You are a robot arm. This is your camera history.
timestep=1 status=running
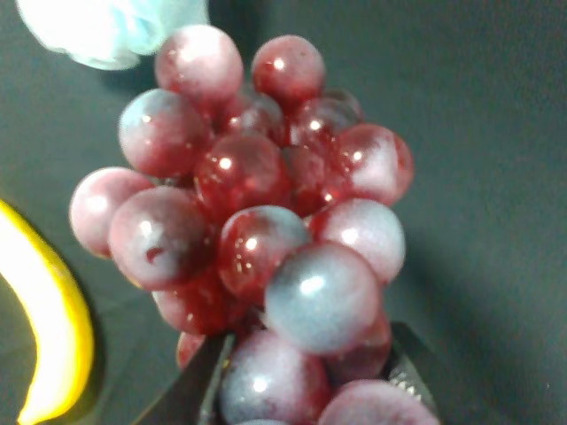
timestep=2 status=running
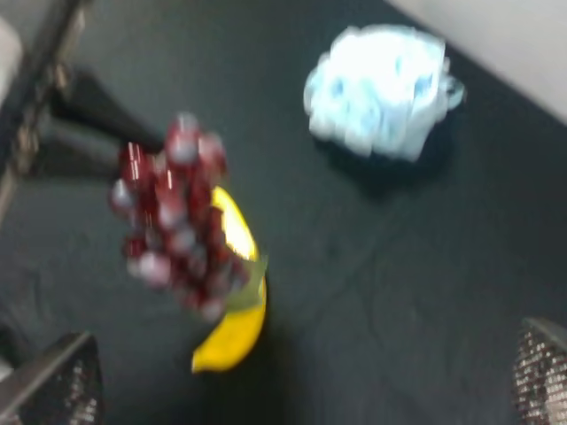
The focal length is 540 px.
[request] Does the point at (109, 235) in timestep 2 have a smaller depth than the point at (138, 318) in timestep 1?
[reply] no
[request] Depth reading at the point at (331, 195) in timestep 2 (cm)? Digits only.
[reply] 57
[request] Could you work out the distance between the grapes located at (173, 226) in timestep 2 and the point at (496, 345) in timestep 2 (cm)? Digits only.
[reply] 36
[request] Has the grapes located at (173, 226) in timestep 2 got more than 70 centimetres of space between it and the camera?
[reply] no
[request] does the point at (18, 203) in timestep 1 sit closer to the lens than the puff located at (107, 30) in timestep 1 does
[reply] no
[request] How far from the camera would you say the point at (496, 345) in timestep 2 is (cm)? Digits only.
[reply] 51
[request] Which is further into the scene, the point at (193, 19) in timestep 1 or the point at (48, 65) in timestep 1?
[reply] point at (48, 65) in timestep 1
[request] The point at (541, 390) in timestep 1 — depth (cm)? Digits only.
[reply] 40
